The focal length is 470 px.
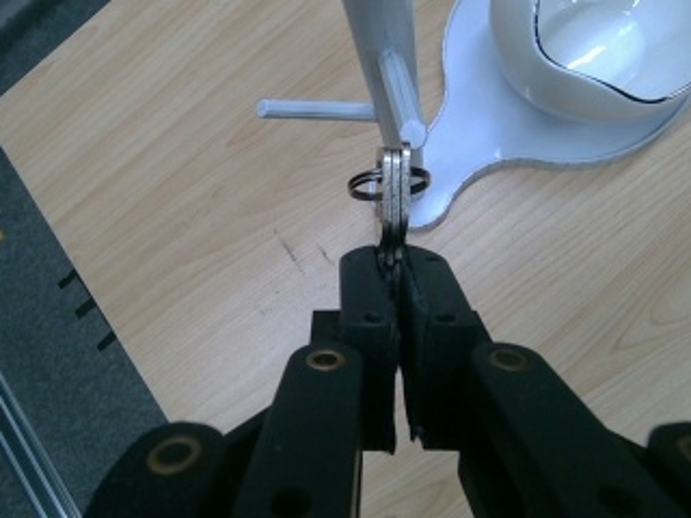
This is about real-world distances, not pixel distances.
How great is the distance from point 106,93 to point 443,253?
1.004 ft

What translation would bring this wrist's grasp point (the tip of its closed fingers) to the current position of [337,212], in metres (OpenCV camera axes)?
(-0.015, -0.040, 0.227)

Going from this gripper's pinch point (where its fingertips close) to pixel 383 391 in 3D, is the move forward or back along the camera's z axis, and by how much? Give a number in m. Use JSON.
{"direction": "back", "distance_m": 0.032}

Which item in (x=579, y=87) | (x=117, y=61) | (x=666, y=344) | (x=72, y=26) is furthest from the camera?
(x=72, y=26)

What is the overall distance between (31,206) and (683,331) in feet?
4.090

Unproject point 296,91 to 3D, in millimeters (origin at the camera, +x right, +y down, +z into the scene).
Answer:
(-37, -129, 358)

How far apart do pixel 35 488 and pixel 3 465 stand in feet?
0.335

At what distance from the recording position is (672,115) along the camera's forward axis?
0.299 m

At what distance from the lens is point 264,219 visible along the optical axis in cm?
34.8

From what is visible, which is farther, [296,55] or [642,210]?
[296,55]

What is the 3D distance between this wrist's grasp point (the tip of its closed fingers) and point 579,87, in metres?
0.197

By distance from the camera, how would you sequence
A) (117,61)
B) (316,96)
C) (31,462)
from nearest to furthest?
(316,96) → (117,61) → (31,462)

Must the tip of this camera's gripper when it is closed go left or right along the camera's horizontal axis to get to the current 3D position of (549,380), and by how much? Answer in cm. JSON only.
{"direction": "right", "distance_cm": 2.0}

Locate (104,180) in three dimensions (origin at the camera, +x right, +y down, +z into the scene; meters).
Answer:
(-0.196, -0.064, 0.376)

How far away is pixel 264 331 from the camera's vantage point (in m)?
0.336

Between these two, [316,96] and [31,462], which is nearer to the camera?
[316,96]

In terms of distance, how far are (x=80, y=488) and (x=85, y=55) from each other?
945mm

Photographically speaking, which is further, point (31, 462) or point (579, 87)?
point (31, 462)

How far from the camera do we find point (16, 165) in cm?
39.2

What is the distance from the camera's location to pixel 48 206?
1.252ft

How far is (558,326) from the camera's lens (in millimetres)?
304

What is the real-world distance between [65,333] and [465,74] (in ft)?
3.392

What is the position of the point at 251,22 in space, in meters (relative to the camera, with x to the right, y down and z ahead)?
(-0.076, -0.190, 0.373)

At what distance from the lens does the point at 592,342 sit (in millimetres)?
300

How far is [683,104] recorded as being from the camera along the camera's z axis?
300 millimetres

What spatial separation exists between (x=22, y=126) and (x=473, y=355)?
18.03 inches

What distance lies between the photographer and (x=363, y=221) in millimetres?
336
